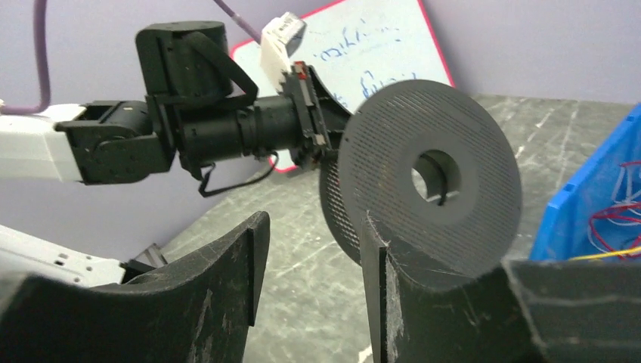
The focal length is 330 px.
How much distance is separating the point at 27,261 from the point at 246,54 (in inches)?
21.14

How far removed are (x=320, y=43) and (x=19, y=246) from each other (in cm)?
60.0

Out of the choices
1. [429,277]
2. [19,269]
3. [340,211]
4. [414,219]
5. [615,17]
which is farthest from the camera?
[615,17]

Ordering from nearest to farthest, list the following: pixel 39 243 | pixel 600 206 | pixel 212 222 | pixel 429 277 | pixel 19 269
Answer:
pixel 429 277 → pixel 19 269 → pixel 39 243 → pixel 600 206 → pixel 212 222

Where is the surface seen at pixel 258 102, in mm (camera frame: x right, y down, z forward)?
(-66, -75, 318)

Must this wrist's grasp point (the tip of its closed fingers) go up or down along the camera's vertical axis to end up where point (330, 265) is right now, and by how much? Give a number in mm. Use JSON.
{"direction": "down", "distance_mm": 113}

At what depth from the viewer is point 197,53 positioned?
26.4cm

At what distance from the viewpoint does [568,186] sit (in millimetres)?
335

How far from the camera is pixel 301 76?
1.073ft

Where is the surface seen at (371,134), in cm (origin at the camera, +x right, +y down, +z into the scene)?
(4.1, -4.1, 29.5)

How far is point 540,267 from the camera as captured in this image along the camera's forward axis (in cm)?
3.5

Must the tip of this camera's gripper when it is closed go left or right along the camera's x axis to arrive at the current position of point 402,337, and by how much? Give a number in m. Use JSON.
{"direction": "right", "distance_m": 0.022}

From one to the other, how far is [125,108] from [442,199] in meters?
0.312

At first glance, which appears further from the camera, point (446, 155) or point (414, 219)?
point (446, 155)

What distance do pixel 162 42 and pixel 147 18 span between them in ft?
1.464

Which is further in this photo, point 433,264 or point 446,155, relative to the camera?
point 446,155

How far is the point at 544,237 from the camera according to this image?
0.329m

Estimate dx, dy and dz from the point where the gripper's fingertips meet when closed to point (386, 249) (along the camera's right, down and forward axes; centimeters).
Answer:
(2.4, 0.2, -5.1)

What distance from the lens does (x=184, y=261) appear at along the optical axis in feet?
0.306

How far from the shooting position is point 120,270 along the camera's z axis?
40.1 centimetres

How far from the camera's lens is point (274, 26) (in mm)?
339

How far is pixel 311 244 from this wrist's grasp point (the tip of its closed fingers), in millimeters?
419

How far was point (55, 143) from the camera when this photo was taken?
0.269 metres

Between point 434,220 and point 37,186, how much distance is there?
2.150ft

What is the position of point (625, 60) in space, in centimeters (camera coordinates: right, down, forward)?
(48.0, -19.2, 52.2)

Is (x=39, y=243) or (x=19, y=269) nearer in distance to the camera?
(x=19, y=269)

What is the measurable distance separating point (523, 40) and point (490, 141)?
1.326 ft
